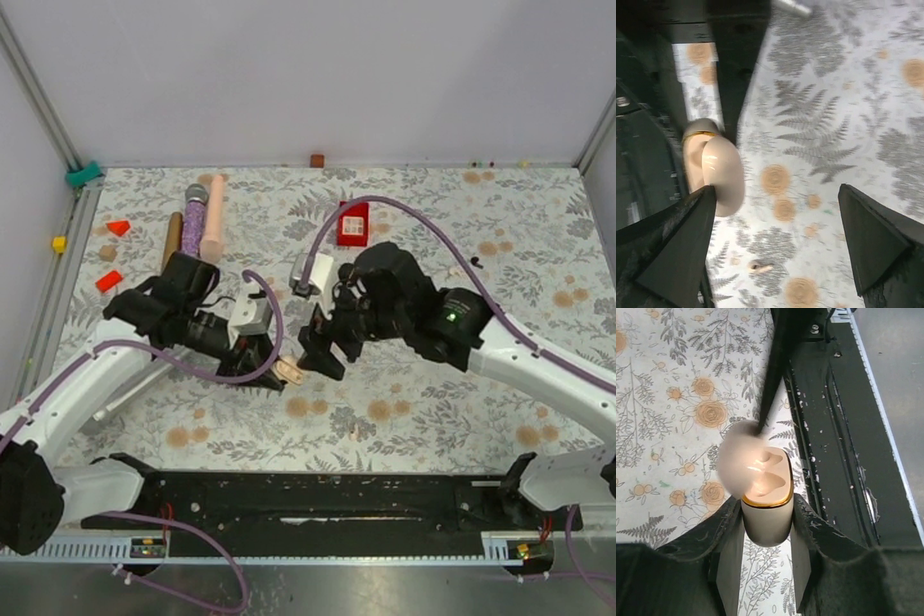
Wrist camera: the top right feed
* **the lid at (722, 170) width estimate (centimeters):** 2.2
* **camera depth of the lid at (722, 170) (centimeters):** 14.7
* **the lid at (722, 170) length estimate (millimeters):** 45
